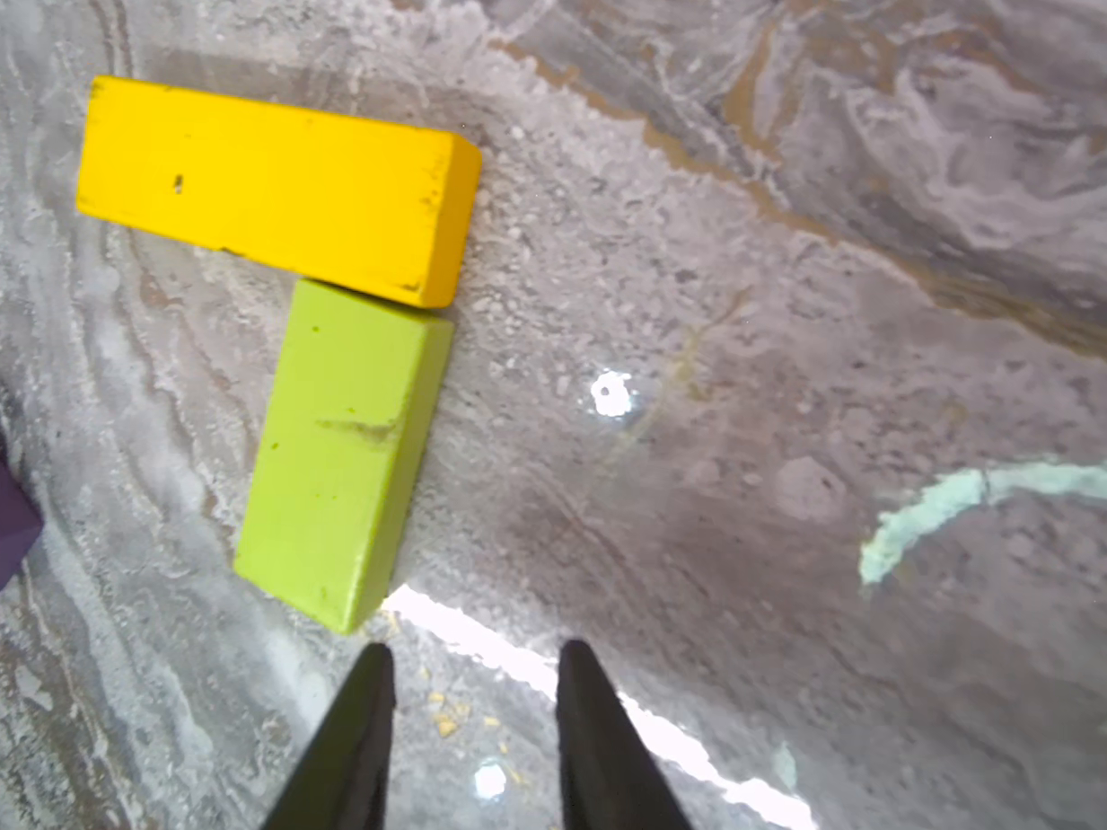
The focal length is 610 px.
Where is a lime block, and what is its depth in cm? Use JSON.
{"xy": [343, 449], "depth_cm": 11.7}
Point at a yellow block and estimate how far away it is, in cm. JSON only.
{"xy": [272, 189], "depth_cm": 12.0}
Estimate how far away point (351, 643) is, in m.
0.136
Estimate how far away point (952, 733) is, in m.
0.097
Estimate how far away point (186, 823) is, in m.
0.155
